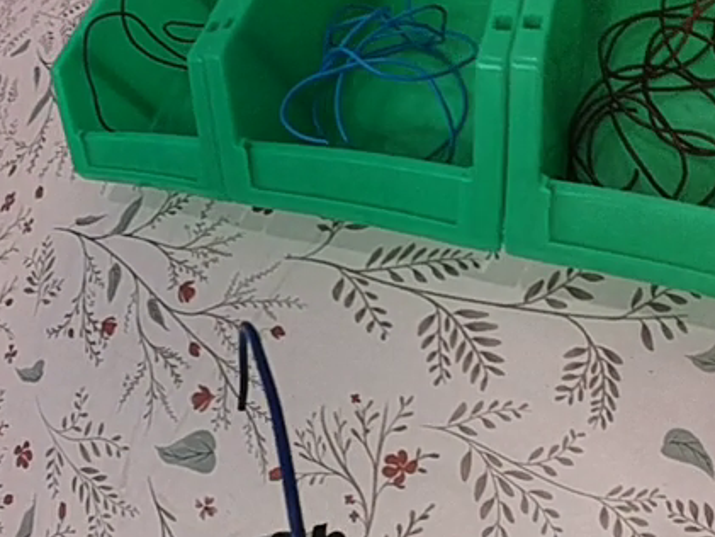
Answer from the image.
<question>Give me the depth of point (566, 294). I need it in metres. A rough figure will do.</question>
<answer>0.21m.</answer>
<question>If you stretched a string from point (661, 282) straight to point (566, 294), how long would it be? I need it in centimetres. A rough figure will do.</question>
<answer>4cm.</answer>
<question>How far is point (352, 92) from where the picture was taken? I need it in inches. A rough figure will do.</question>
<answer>11in.</answer>
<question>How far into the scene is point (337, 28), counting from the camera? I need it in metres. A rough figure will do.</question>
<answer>0.27m.</answer>
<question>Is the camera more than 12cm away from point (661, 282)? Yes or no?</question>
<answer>Yes.</answer>
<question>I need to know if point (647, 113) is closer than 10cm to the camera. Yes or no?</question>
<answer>No.</answer>
